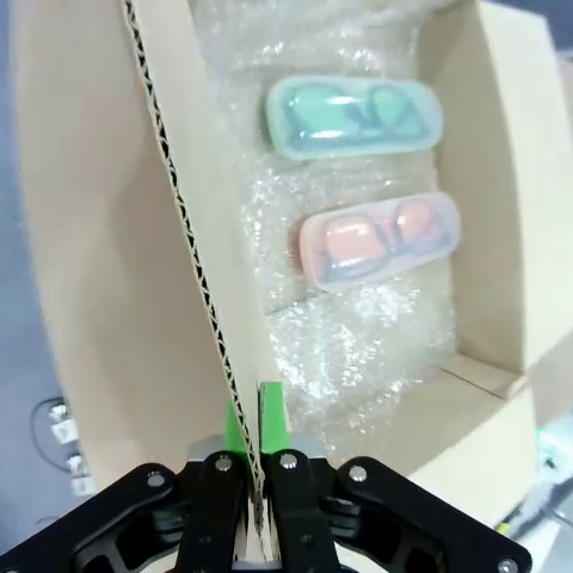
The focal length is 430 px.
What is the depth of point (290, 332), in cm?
34.3
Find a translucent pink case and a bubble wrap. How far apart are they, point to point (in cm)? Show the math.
Translucent pink case: pixel (371, 241), depth ≈ 34.0 cm
Bubble wrap: pixel (352, 346), depth ≈ 36.6 cm
Gap across the image ≈ 8.8 cm
Depth gap = 36.6 - 34.0 = 2.6 cm
Distance = √(gap across the image² + depth gap²) = √(8.8² + 2.6²) = 9.2 cm
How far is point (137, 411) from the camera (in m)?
0.33
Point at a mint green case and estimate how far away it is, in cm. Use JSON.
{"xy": [320, 116], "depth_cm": 30.7}
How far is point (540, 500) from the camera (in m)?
1.00
